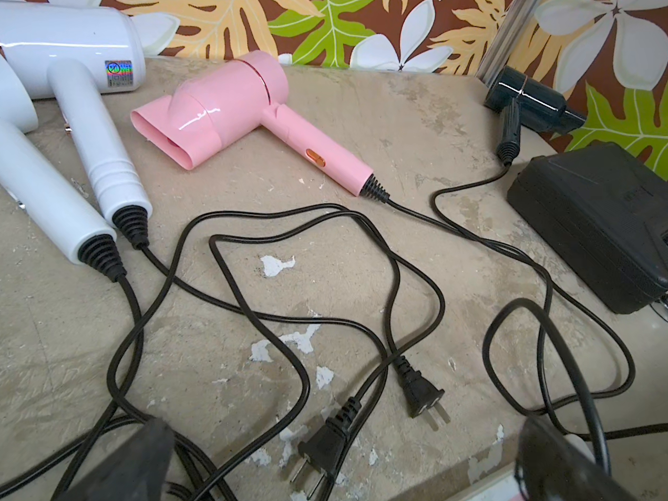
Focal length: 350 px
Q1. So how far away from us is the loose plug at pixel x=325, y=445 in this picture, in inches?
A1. 8.7 in

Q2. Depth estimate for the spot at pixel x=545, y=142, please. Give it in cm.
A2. 60.3 cm

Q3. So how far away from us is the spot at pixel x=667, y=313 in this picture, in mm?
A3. 399 mm

